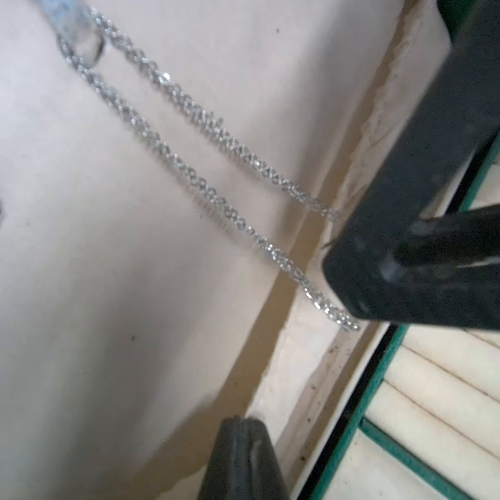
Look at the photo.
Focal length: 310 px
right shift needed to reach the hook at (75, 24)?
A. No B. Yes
A. No
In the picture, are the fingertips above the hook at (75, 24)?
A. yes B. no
B. no
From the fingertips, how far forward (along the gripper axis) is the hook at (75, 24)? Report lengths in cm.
1.5 cm
